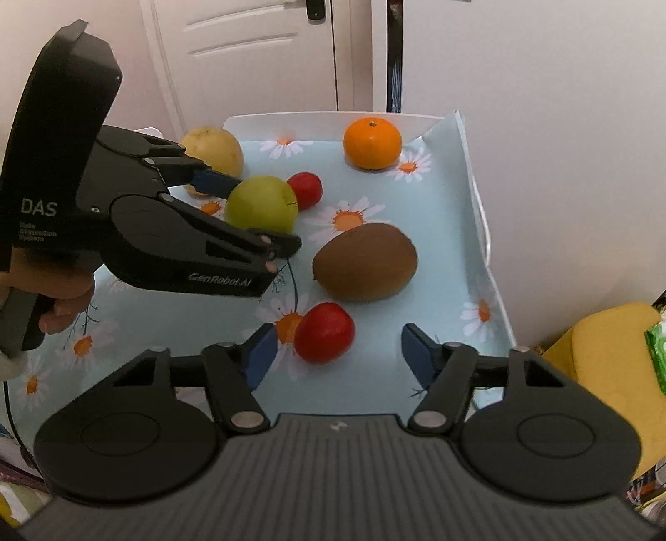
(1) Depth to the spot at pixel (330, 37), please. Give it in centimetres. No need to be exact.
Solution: Roughly 95 centimetres.
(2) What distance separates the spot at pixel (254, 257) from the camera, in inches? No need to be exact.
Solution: Roughly 6 inches.
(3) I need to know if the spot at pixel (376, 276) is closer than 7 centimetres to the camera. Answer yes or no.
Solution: No.
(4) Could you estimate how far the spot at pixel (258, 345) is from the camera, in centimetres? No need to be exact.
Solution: Roughly 11 centimetres.
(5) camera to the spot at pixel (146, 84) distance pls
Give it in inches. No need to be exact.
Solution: Roughly 41 inches.
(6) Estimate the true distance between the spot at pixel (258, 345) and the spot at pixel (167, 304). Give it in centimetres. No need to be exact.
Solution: Roughly 14 centimetres.
